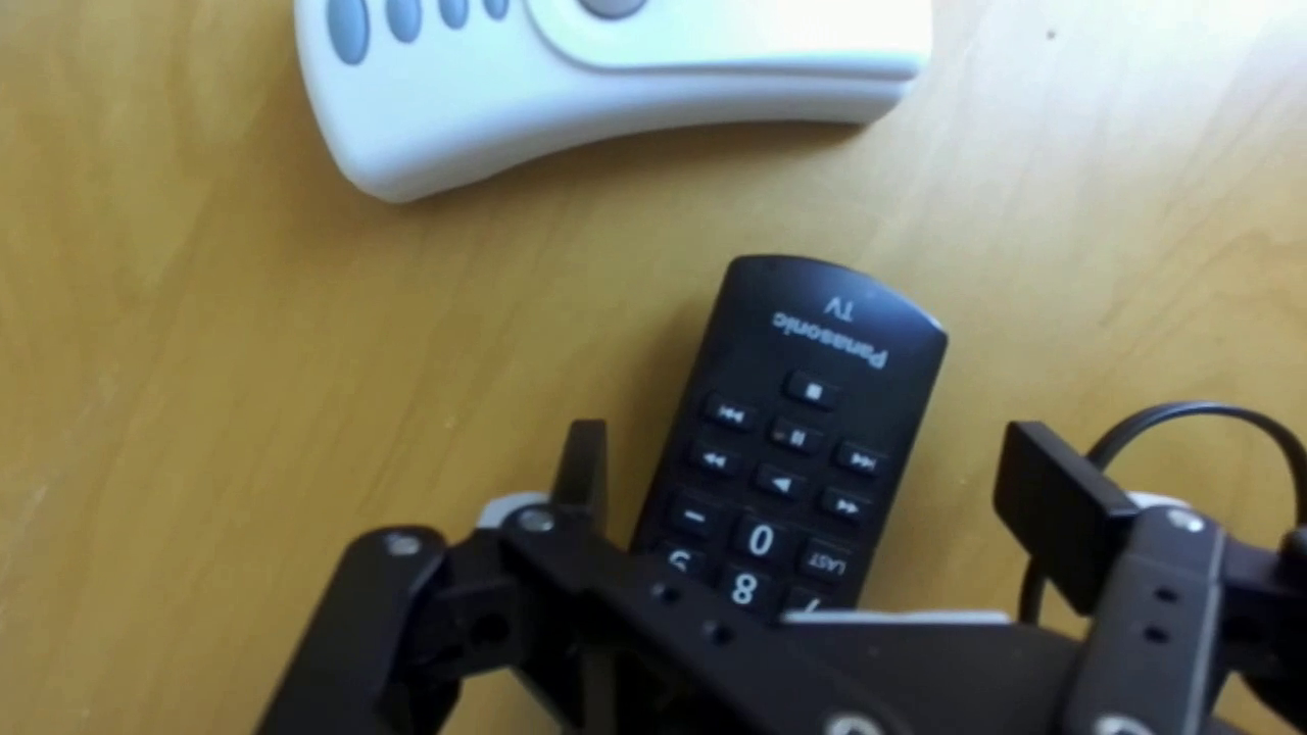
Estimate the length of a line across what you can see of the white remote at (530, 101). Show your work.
Real span ≈ 12.3 cm
Endpoints: (310, 101), (898, 101)
Apparent span = 898 - 310 = 588 px
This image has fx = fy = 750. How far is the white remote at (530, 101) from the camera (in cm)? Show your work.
Distance from the camera = focal length * real span / apparent span = 750 * 12.3 / 588 = 15.7 cm
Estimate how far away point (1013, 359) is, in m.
0.185
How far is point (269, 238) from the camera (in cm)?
17.4
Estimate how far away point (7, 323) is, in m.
0.170
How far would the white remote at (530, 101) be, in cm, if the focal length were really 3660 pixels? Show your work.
Distance from the camera = focal length * real span / apparent span = 3660 * 12.3 / 588 = 76.6 cm
